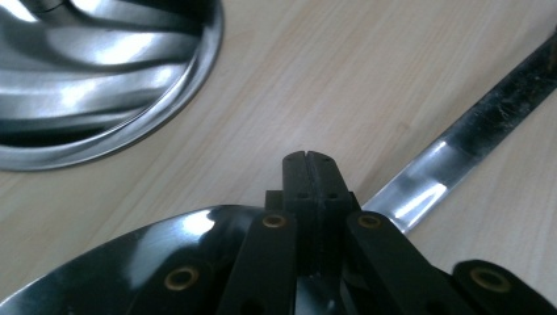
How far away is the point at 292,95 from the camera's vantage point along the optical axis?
0.430 ft

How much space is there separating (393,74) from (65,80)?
0.153 m

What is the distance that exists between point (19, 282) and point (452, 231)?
0.162 meters

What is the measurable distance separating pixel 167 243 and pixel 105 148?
0.057 m

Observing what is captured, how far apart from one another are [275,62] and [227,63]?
2.3cm

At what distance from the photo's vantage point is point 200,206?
113mm

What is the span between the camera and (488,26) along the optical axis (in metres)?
0.146

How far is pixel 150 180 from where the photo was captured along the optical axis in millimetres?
117

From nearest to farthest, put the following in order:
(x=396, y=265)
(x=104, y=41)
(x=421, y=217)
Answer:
(x=396, y=265) → (x=421, y=217) → (x=104, y=41)

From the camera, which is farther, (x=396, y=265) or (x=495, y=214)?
(x=495, y=214)

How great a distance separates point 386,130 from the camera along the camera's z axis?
0.411 ft

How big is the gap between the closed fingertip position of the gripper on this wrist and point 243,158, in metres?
0.026

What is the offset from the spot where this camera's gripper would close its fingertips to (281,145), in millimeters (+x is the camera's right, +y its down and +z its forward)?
(-8, -13, 9)

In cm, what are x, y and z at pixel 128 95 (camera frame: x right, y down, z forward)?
(-6.8, -2.8, 12.7)

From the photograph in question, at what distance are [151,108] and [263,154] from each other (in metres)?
0.053

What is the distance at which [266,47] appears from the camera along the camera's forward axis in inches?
5.52

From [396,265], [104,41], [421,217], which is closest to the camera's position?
[396,265]

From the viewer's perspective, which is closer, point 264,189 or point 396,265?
point 396,265

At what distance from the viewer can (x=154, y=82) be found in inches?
5.07

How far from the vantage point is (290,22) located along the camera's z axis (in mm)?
146

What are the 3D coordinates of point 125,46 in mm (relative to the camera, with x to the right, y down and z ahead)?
(-74, -53, 136)

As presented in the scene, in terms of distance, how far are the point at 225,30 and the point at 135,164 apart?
0.258 ft

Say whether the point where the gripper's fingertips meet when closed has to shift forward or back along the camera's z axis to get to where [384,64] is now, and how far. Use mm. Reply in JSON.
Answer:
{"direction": "forward", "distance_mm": 24}

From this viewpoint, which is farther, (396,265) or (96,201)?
(96,201)

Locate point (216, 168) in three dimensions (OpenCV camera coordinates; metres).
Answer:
(-0.026, 0.005, 0.119)

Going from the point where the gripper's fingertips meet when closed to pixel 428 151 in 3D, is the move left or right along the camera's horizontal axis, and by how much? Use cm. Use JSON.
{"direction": "right", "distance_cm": 5.4}

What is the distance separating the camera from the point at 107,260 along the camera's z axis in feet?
0.289
